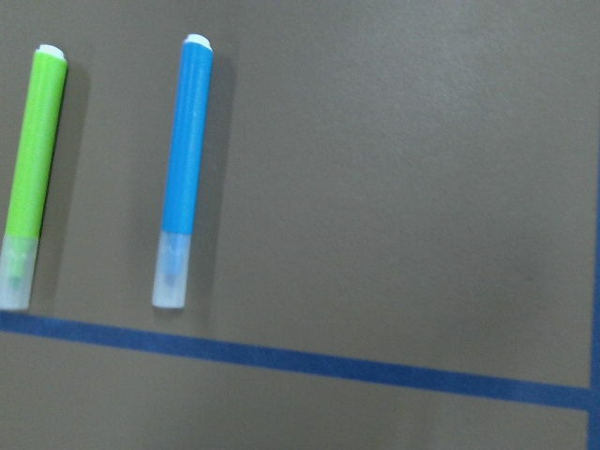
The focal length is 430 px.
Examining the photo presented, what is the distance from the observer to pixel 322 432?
8.09 inches

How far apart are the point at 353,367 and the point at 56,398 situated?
0.149 m

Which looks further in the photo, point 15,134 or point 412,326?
point 15,134

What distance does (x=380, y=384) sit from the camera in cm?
20.6

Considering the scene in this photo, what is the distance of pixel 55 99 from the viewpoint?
0.217 m

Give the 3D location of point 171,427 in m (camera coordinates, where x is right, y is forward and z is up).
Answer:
(-0.063, 0.210, -0.099)

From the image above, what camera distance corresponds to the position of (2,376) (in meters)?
0.218

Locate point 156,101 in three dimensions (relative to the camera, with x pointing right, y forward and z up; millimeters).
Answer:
(-75, 226, 64)

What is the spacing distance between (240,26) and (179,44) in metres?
0.033

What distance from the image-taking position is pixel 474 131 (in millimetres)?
214

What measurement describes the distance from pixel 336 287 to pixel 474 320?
0.222 feet

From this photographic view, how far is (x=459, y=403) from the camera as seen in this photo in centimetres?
20.3

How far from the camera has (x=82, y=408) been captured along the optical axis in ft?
0.702

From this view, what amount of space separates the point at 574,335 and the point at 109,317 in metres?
0.225

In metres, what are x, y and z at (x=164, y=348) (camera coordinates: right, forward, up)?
(-0.067, 0.215, -0.062)

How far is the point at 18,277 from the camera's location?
0.213 m

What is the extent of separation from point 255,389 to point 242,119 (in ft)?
0.443

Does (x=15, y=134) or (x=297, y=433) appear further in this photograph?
(x=15, y=134)

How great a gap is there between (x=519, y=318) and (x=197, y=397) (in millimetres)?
159

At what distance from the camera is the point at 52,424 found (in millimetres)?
214
